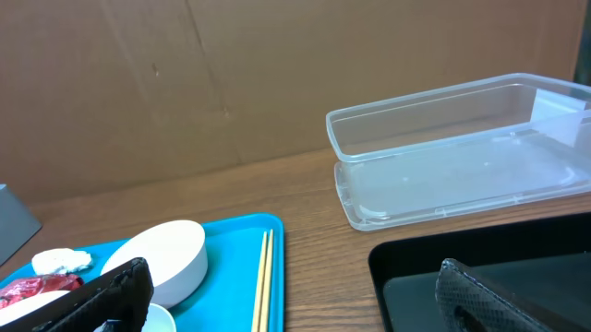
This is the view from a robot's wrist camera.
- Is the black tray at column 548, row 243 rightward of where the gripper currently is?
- yes
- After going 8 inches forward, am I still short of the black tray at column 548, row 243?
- no
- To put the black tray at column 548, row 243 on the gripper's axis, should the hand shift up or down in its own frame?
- down
